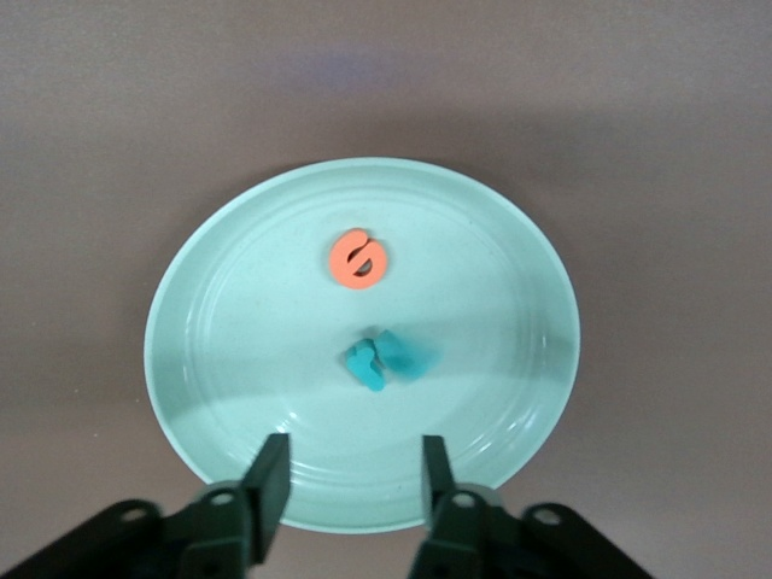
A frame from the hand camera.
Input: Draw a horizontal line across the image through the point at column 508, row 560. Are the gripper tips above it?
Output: yes
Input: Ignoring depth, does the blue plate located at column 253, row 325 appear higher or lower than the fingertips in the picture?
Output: higher
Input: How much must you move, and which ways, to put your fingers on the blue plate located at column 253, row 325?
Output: left: 53mm, up: 37mm, forward: 63mm
